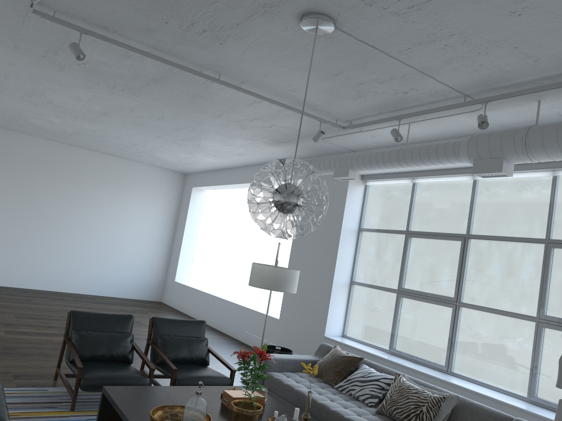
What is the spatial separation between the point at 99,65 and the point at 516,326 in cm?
1718

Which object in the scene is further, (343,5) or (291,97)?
(291,97)

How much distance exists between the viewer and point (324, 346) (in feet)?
17.9

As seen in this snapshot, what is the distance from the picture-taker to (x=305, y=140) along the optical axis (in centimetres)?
679

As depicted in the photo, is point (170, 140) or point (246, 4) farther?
point (170, 140)

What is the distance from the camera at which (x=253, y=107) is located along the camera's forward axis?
5.70 m

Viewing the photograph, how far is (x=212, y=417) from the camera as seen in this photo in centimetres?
331

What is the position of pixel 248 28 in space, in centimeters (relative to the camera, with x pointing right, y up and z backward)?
(-24, 139, -371)

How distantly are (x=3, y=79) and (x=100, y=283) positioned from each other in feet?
19.6

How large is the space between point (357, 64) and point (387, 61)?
0.26m

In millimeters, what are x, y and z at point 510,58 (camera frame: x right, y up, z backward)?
(1642, 1089, -3479)

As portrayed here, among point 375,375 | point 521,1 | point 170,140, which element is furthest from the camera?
point 170,140

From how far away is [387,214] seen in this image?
642 inches

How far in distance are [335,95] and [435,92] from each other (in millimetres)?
977

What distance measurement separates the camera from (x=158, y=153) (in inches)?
389

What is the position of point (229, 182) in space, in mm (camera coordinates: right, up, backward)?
(-1084, 579, -10168)

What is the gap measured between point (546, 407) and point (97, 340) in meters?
4.25

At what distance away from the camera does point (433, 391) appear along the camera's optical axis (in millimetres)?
4033

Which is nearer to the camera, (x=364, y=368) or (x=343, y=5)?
(x=343, y=5)

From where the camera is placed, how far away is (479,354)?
16.9m

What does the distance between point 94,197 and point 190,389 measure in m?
8.25

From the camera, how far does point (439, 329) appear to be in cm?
1641

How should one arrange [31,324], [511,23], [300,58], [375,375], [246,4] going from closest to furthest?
[511,23] < [246,4] < [300,58] < [375,375] < [31,324]
